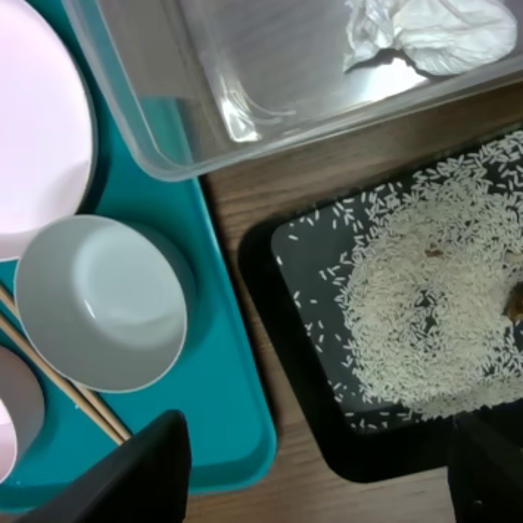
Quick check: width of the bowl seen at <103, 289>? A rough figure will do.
about 4 in

